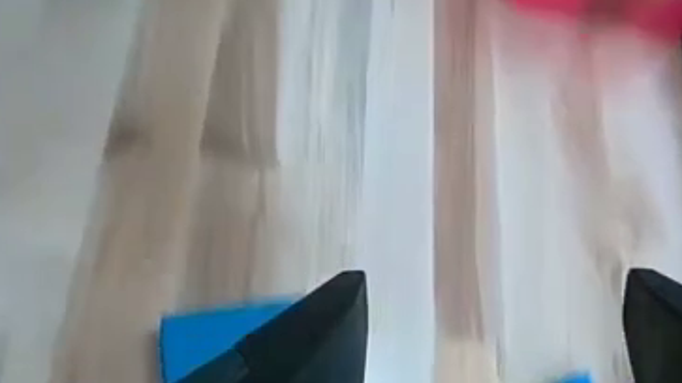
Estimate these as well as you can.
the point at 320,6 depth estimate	38.5 centimeters.
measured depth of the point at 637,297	9.2 centimeters.
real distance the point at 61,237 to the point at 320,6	19.8 centimeters.
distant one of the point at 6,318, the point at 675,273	The point at 675,273.
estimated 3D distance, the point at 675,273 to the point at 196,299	30.3 centimeters.
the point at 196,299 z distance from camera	30.0 centimeters.
